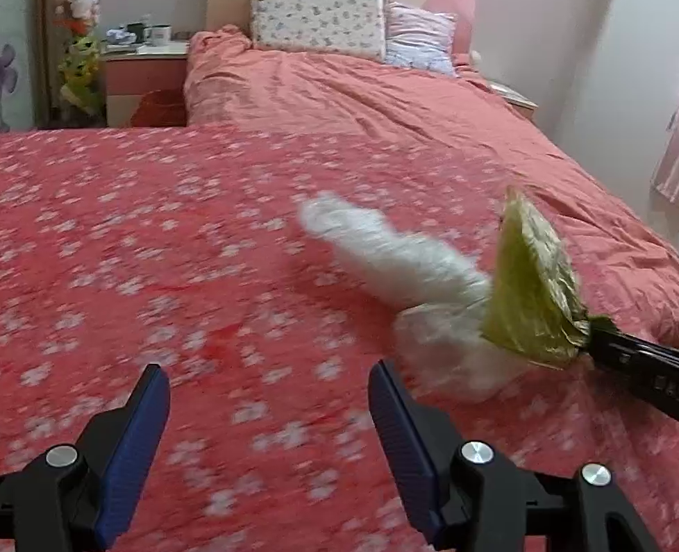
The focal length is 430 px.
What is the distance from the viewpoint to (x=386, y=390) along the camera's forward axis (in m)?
0.107

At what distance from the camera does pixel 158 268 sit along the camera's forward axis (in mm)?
226

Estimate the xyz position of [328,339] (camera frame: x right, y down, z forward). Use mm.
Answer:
(-5, 32, 217)

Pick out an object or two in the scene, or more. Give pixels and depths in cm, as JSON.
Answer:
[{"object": "nightstand", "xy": [144, 71], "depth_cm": 166.1}]

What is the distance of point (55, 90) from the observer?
1.798m

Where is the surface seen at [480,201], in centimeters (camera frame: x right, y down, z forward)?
(13.3, -6.7, 38.2)

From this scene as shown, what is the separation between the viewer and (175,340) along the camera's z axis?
19.3 cm

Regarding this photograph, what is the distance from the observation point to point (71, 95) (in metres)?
1.764

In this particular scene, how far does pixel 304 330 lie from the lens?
21.8 centimetres

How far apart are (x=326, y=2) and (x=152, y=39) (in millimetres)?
889

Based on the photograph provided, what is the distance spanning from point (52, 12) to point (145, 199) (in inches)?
86.92

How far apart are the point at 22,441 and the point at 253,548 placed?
0.103m

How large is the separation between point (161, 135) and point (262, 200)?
0.142 metres

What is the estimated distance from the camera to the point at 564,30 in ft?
7.992

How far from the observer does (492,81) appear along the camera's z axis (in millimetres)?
2575

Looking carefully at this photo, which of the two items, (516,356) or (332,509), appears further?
(516,356)

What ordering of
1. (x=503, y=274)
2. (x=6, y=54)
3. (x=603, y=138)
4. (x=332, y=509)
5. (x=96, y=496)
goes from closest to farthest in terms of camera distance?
(x=96, y=496), (x=332, y=509), (x=503, y=274), (x=6, y=54), (x=603, y=138)

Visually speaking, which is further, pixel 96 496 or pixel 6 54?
pixel 6 54
